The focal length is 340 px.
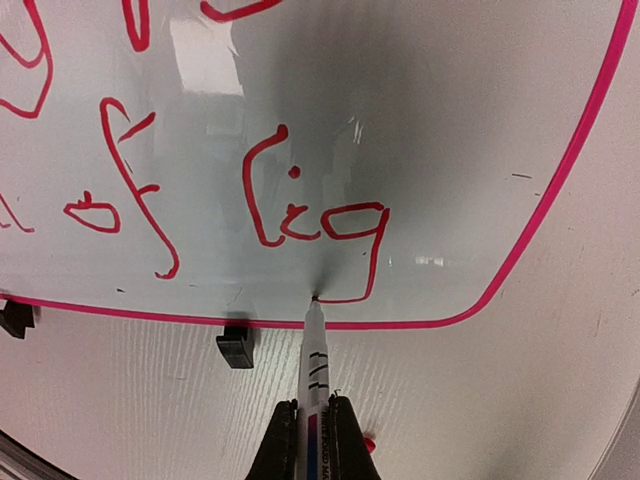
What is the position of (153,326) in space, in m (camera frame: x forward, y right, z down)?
(0.194, -0.100, 0.055)

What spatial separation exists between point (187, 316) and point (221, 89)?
0.12 meters

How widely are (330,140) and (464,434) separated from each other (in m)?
0.22

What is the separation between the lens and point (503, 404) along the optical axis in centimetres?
19.5

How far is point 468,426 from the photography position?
19.6 centimetres

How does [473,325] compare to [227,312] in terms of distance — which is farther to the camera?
[473,325]

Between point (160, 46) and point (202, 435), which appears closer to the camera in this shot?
point (160, 46)

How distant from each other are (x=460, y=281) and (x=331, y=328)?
0.07m

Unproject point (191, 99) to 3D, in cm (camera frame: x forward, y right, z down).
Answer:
(8.9, -3.5, -3.9)

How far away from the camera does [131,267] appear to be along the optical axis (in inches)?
5.54

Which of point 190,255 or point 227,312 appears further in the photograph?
point 227,312

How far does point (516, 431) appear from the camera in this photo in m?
0.20

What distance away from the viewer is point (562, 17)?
0.220ft

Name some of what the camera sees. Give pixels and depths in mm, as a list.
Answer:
- white marker (316, 370): 104 mm

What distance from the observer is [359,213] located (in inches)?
4.76

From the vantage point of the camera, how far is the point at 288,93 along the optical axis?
0.09 metres

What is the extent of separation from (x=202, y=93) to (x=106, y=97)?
0.103 feet

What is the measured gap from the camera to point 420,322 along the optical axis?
0.593 feet
